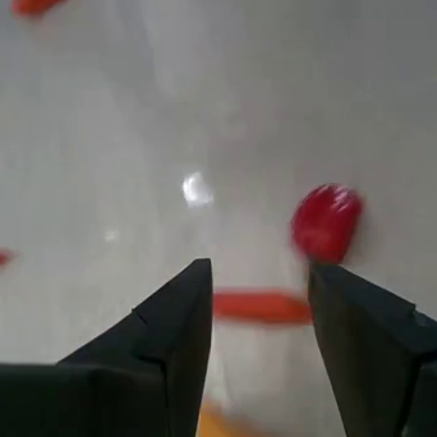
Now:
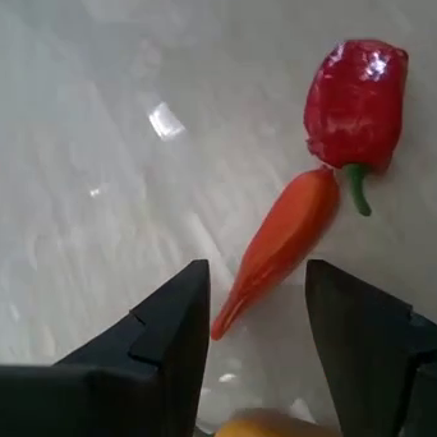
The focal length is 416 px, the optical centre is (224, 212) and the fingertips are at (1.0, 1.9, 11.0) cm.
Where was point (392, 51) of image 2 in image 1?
[354, 197]
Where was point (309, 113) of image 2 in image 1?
[294, 220]
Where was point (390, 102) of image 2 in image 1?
[345, 227]
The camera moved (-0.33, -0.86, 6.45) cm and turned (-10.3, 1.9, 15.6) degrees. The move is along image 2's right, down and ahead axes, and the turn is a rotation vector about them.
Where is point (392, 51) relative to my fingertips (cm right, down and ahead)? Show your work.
In image 1: (354, 197)
Lens distortion: small
Corrected for the turn = (354, 197) rotated by (10.3, -1.9, -15.6) degrees = (324, 89)
Parallax in x = 324 − 392 = -68 px
Pixels from centre = 324 − 224 = 100 px
Depth = (focal length × move right − pixels from centre × move ahead) / parallax = (416 × (-0.33) − 100 × 6.45) / (-68) = (-137.28 − 645) / (-68) = -782.28 / (-68) = 11.5 cm
Right of the camera = (x − centre x) × depth / focal length = (392 − 224) × 11.5 / 416 = 4.6 cm
Down from the camera = (y − centre y) × depth / focal length = (51 − 212) × 11.5 / 416 = -4.5 cm
From the fingertips = (right, down, depth) − fingertips = (4.6, -4.5, 11.5) − (1.0, 1.9, 11.0) = (3.6, -6.4, 0.5) cm
Between the fingers? no
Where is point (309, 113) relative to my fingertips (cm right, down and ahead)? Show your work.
In image 1: (294, 220)
Lens distortion: small
Corrected for the turn = (294, 220) rotated by (10.3, -1.9, -15.6) degrees = (270, 128)
Parallax in x = 270 − 309 = -39 px
Pixels from centre = 270 − 224 = 46 px
Depth = (focal length × move right − pixels from centre × move ahead) / parallax = (416 × (-0.33) − 46 × 6.45) / (-39) = (-137.28 − 296.7) / (-39) = -433.98 / (-39) = 11.1 cm
Right of the camera = (x − centre x) × depth / focal length = (309 − 224) × 11.1 / 416 = 2.3 cm
Down from the camera = (y − centre y) × depth / focal length = (113 − 212) × 11.1 / 416 = -2.6 cm
From the fingertips = (right, down, depth) − fingertips = (2.3, -2.6, 11.1) − (1.0, 1.9, 11.0) = (1.3, -4.5, 0.1) cm
Between the fingers? no
